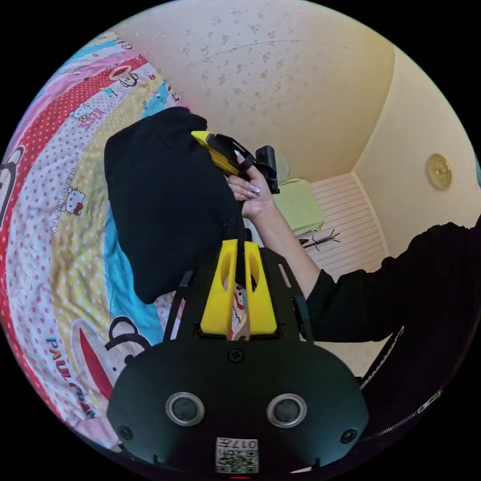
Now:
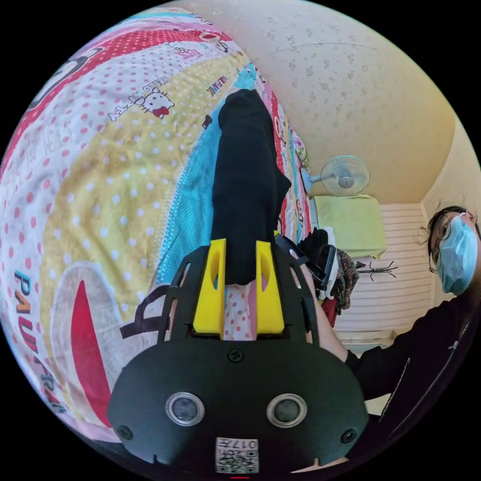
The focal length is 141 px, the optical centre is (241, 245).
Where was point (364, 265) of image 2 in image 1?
[307, 240]
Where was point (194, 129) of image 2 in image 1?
[102, 207]
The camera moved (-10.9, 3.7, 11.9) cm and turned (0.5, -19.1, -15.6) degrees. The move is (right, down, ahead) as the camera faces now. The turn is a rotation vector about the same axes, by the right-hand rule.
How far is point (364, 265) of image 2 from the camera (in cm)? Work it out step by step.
Match in image 1: (307, 240)
Lens distortion: too large to triangulate
Estimated depth ~ 168.4 cm
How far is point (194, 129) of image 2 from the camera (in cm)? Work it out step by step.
Match in image 1: (102, 207)
Lens distortion: too large to triangulate
Estimated depth ~ 17.0 cm
